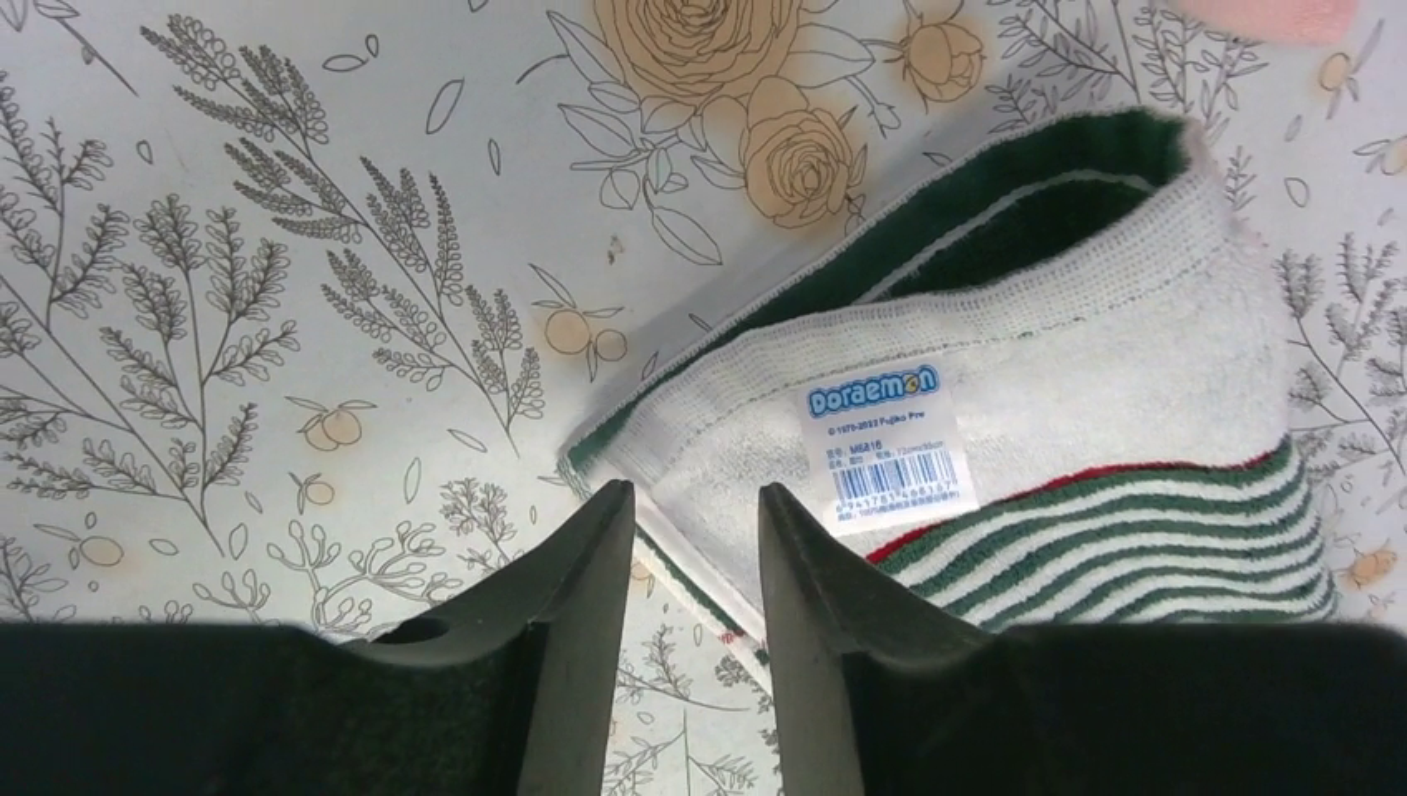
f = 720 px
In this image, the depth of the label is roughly 16.5 centimetres.
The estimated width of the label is 3.4 centimetres.
